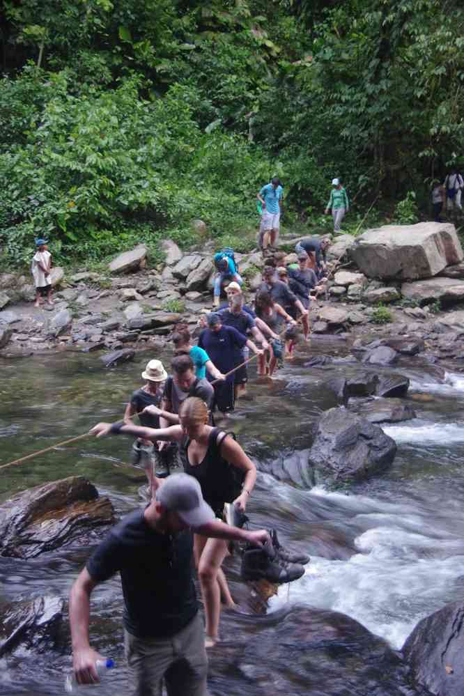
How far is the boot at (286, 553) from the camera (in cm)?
445.0
